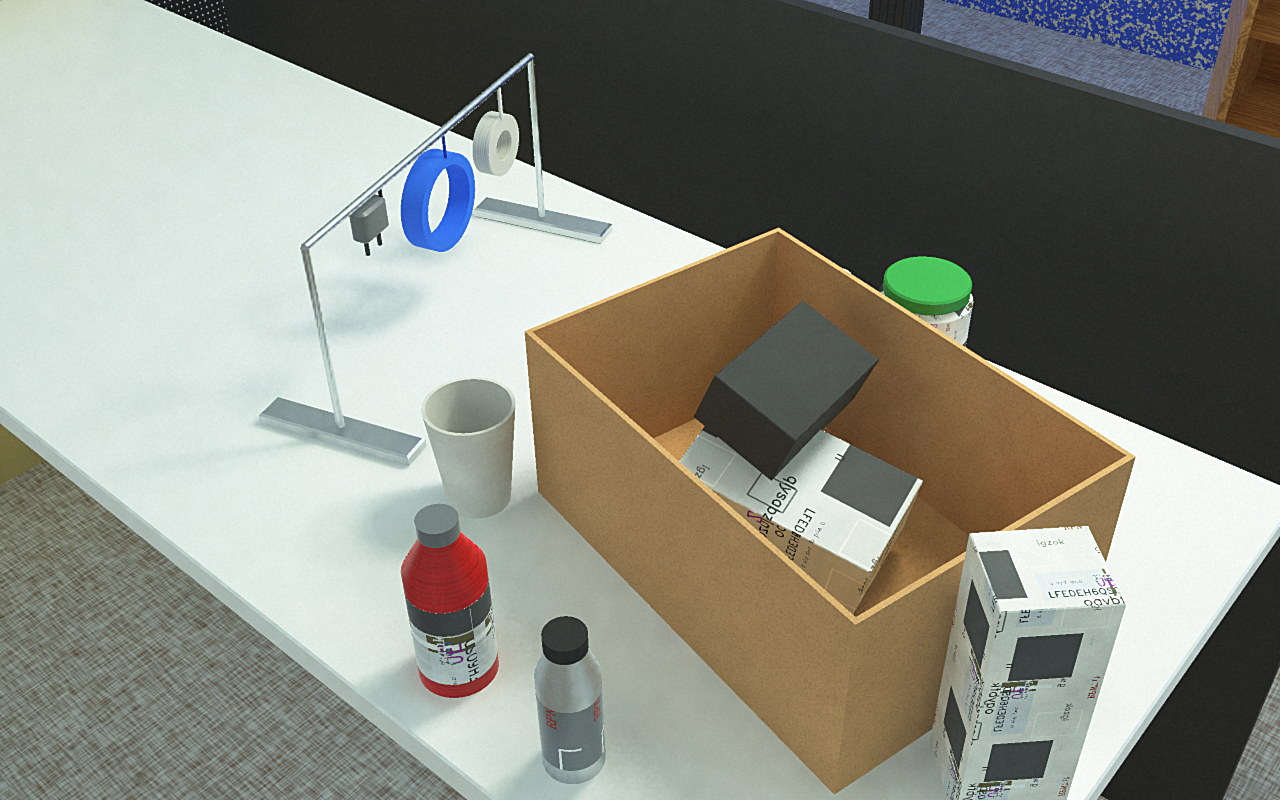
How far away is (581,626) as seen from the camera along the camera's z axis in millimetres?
855

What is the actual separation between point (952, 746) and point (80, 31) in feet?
5.504

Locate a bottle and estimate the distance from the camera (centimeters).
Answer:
(569, 703), 86.0 centimeters

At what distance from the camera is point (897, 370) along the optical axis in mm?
1089

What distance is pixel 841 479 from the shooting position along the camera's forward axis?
3.329 feet

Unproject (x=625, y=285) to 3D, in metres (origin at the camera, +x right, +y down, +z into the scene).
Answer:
(-0.015, -0.121, 1.399)

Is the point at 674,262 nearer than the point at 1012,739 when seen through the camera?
No

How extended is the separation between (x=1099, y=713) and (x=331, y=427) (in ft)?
2.257

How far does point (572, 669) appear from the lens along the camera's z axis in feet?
2.792

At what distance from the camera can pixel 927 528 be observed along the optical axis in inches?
43.30

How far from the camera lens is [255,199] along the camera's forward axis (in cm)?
155.5

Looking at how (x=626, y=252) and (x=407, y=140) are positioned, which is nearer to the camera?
(x=626, y=252)

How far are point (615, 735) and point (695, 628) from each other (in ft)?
0.328

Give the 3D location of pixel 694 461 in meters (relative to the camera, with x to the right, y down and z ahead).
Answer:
(0.042, 0.047, 1.015)

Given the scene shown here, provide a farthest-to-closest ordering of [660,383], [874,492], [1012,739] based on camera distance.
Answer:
1. [660,383]
2. [874,492]
3. [1012,739]

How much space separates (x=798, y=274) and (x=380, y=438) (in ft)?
1.307

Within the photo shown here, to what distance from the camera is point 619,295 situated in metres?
1.080

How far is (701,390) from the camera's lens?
47.34 inches
